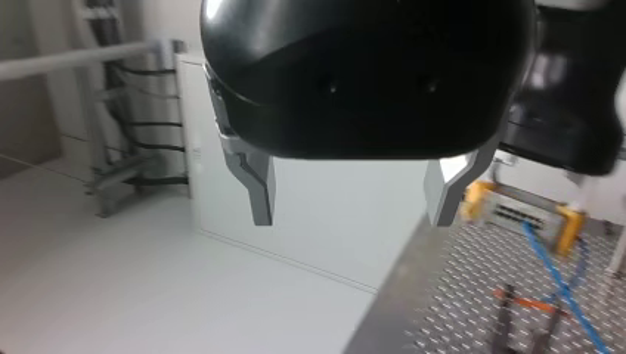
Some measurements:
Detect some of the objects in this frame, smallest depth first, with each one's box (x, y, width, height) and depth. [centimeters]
yellow and gray device: [462, 181, 124, 76]; 29.9 cm
white cabinet: [179, 55, 248, 236]; 150.5 cm
metal frame: [0, 41, 179, 176]; 188.3 cm

